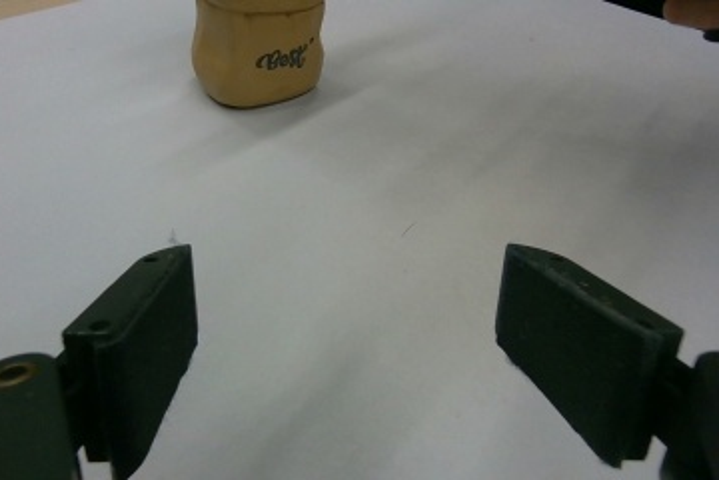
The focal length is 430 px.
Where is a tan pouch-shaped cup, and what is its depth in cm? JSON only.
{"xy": [256, 37], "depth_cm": 23.7}
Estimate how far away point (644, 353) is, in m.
0.064
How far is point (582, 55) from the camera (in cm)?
37.6
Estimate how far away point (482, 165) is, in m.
0.256
